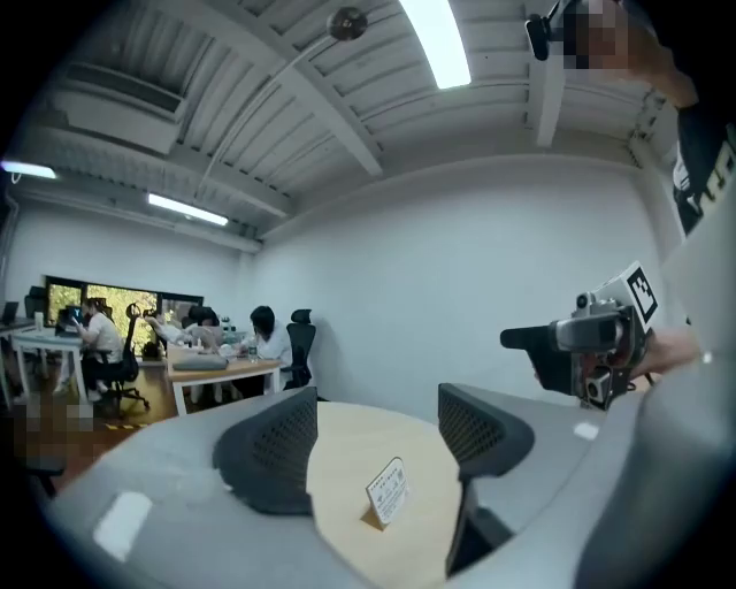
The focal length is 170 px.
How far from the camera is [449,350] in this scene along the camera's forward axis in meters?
1.281

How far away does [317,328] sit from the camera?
199.1cm

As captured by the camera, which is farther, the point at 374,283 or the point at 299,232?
the point at 299,232

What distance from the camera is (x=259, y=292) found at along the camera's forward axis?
2837mm

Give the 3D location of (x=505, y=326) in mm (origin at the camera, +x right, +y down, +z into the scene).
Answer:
(964, 191, 1090)

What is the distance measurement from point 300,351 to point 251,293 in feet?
7.137

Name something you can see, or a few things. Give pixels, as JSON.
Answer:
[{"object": "card stand", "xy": [389, 494]}]

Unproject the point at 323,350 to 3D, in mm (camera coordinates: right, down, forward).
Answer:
(-576, 581, 1921)

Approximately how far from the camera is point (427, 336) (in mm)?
1379

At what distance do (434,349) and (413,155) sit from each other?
1.860 meters

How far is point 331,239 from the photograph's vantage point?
2012 mm

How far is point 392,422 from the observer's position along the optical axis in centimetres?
56.7

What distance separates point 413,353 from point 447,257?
2.821 ft

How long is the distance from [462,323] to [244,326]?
368.3 centimetres

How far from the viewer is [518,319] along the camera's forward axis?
1.047 metres

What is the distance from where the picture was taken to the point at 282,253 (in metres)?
2.548

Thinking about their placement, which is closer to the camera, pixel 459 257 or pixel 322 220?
pixel 459 257

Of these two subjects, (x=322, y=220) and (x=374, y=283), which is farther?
(x=322, y=220)
